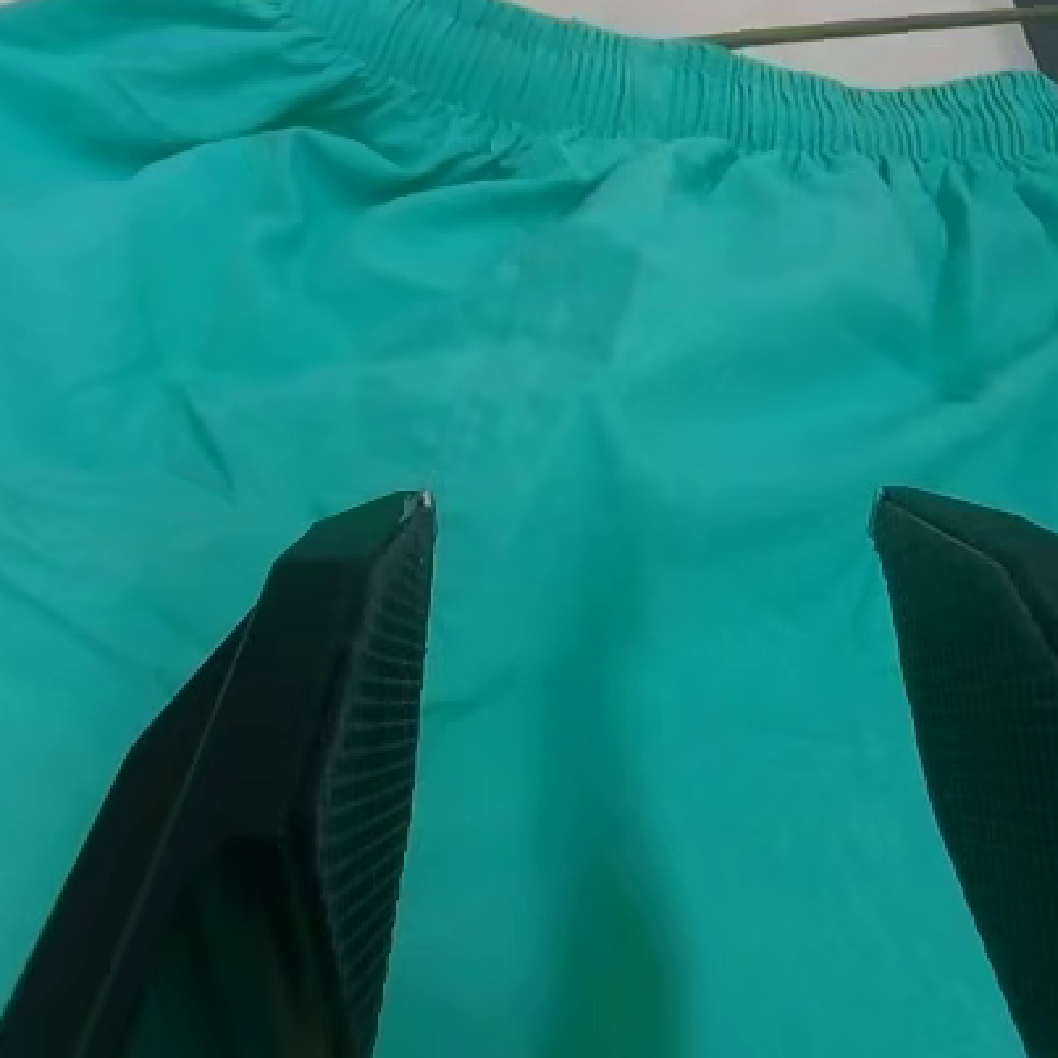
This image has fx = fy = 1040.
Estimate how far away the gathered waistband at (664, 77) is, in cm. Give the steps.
True size ≈ 19.4 cm
Endpoints: (279, 1), (1052, 154)
Size in pixels = √((1052 − 279)² + (154 − 1)²) = 788 px
Depth = focal length × true size ÷ size in pixels = 1040 × 19.4 ÷ 788 = 25.6 cm
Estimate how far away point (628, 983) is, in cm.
13.6
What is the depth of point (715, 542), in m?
0.179
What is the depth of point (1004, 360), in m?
0.222
